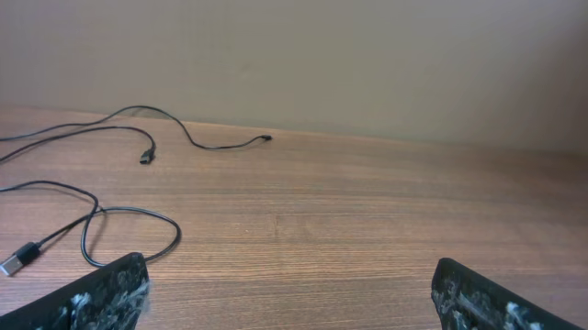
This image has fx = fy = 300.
(1) Sideways, where's the small plug at (28, 253) compared to the fingertips? Roughly is fine.
Solution: 24 cm to the left.
(2) How far should I advance the hand so its fingertips are level with the small plug at (28, 253)? Roughly is fine.
Solution: 14 cm.
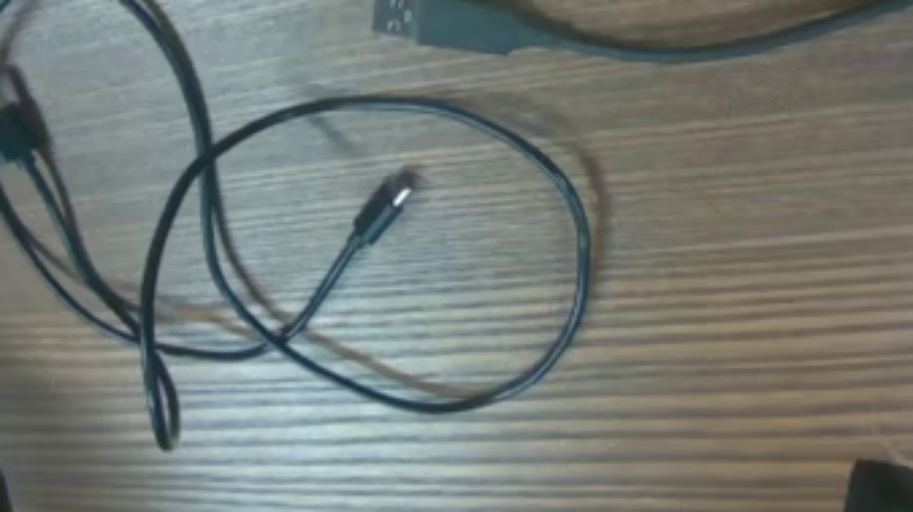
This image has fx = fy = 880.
(3) Sideways, where's the small plug at (4, 128) compared to the fingertips? Roughly is fine.
Solution: 14 cm to the left.
(4) How far should I advance the hand so its fingertips are level with the small plug at (4, 128)? Roughly is fine.
Solution: 19 cm.
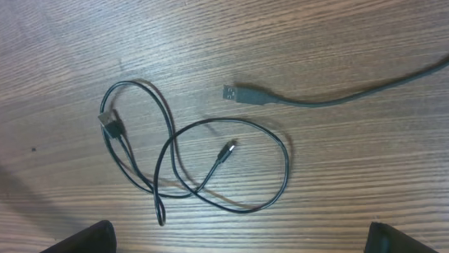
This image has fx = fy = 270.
(5) Sideways, where's the small plug at (111, 122) compared to the fingertips? Roughly is fine.
Solution: 14 cm to the left.
(6) How far should I advance the hand so its fingertips are level with the small plug at (111, 122)? Roughly is fine.
Solution: 19 cm.
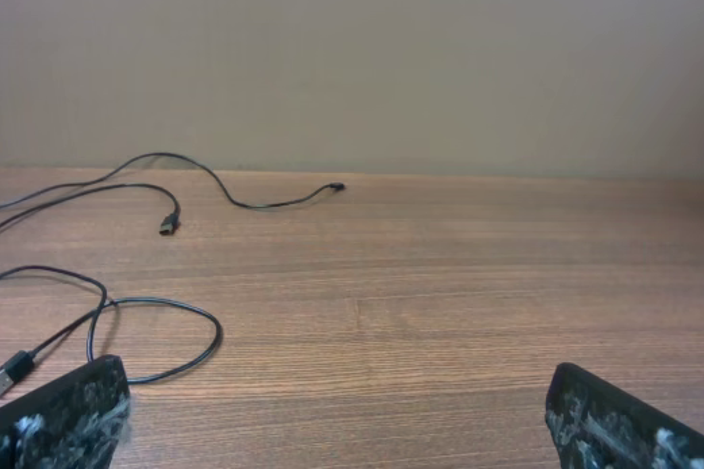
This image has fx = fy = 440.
(7) Sideways, where's the small plug at (11, 373) compared to the fingertips? Roughly is fine.
Solution: 22 cm to the left.
(8) How far should I advance the hand so its fingertips are level with the small plug at (11, 373)? Roughly is fine.
Solution: 14 cm.
